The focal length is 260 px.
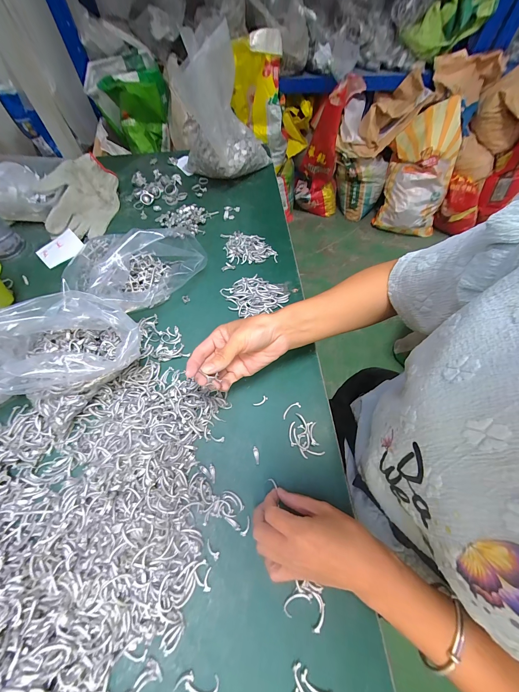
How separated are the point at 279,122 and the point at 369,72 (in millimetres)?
555

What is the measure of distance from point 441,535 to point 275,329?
224 millimetres

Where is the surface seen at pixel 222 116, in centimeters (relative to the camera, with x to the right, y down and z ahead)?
(-7.0, -43.0, 48.9)

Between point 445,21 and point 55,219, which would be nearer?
point 55,219

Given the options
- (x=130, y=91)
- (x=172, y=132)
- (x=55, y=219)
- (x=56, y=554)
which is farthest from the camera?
(x=172, y=132)

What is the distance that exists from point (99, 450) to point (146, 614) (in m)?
0.174

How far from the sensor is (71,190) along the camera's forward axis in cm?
51.5

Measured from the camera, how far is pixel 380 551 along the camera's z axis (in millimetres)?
239

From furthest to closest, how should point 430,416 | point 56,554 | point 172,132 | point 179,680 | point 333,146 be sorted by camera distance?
point 333,146, point 172,132, point 56,554, point 179,680, point 430,416

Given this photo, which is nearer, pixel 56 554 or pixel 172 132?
pixel 56 554

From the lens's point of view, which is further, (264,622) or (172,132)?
(172,132)

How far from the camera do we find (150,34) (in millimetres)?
1128

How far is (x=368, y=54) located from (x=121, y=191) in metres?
1.630

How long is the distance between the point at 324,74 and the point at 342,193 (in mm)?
563

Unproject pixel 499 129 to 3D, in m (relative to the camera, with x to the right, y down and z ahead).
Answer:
(1.166, -1.052, 1.270)

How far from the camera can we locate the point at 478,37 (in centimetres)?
127.5

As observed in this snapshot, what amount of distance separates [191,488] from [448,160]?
188.2cm

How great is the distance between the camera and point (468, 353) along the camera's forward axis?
0.647 feet

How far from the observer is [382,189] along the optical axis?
158.8 centimetres

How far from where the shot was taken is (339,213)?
1.667 meters

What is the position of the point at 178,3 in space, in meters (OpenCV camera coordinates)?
(-0.332, -1.406, 1.074)

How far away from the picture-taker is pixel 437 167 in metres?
1.375

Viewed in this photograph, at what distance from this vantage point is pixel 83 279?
1.446ft
